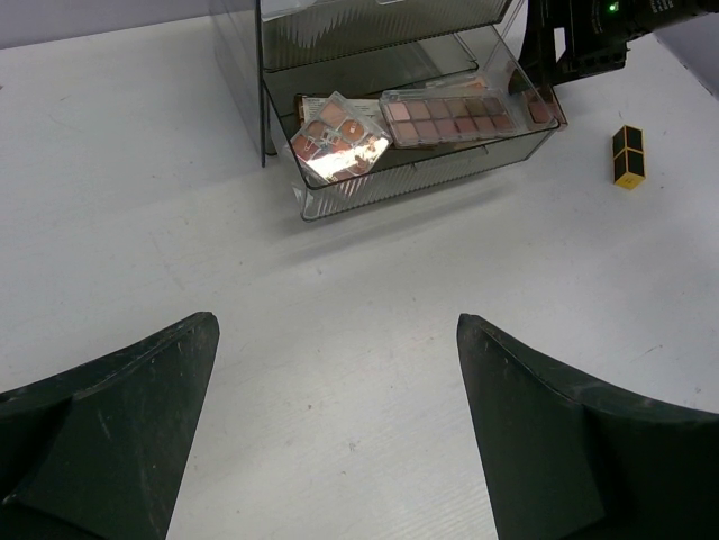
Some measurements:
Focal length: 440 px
the tube at <628, 155> to pixel <472, 99> dist: 21.0 centimetres
the tube at <628, 155> observed depth: 49.2 centimetres
pixel <472, 99> depth (from camera): 42.5 centimetres
pixel <488, 227>-pixel <276, 369> closer to camera: pixel <276, 369>
